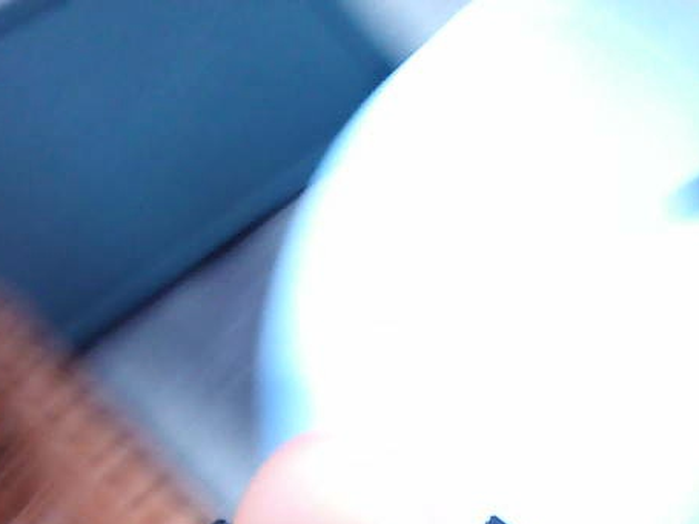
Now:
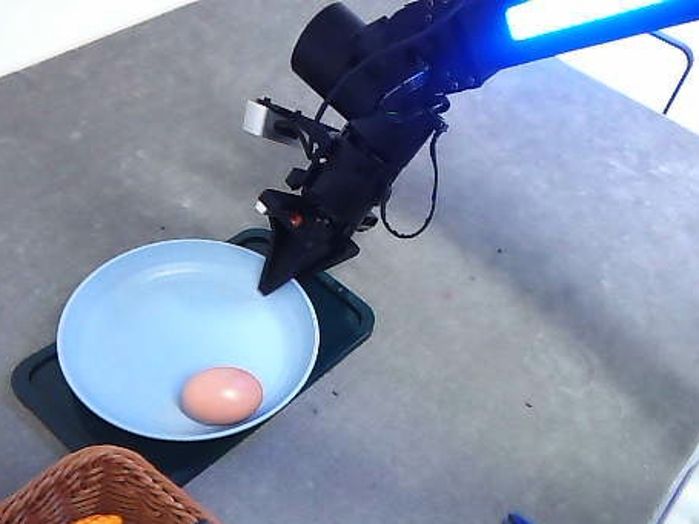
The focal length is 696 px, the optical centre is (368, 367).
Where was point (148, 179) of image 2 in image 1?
out of view
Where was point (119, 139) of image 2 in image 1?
out of view
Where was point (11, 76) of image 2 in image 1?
out of view
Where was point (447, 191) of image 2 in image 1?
out of view
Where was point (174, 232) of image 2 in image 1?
out of view
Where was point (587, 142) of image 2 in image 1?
out of view
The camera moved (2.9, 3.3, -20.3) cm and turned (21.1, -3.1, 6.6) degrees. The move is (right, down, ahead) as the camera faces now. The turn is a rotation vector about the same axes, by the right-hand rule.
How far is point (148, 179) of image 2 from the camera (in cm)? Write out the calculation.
Match in image 1: out of view, so can't triangulate
Depth ≈ 71.3 cm
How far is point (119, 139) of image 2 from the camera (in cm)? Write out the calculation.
Match in image 1: out of view, so can't triangulate
Depth ≈ 74.4 cm
